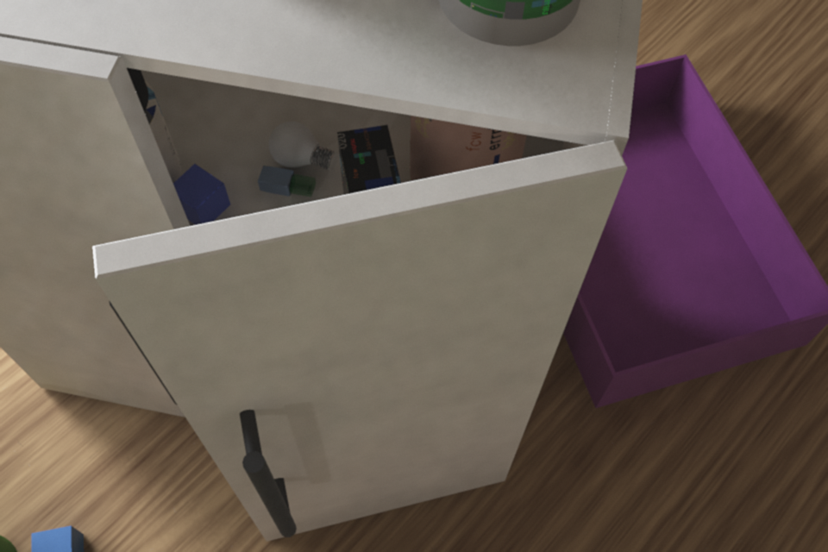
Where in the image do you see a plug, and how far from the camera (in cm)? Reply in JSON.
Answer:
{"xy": [285, 182], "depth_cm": 57.3}

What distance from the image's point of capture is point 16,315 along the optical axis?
1.981 ft

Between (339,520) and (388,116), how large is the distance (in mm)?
324

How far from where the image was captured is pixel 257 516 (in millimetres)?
620

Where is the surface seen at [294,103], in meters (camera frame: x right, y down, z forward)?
(-0.087, -0.125, 0.621)

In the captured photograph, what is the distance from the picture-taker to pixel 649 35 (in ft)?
3.168

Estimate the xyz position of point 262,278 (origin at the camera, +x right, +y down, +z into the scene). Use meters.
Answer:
(-0.059, 0.001, 0.332)

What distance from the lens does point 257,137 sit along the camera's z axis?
60.6 centimetres

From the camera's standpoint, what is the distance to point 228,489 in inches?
28.07

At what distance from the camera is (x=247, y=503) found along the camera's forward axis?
58.5cm

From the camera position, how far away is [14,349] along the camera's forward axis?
673 mm

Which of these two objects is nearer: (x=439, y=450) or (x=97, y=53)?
(x=97, y=53)

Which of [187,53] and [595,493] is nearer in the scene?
[187,53]

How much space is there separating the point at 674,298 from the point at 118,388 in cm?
50.1

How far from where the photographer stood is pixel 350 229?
0.318m

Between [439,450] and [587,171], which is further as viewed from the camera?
[439,450]

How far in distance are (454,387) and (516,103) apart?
200mm

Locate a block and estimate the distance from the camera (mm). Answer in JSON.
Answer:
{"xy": [201, 195], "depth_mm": 550}

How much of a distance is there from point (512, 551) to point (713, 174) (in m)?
0.425
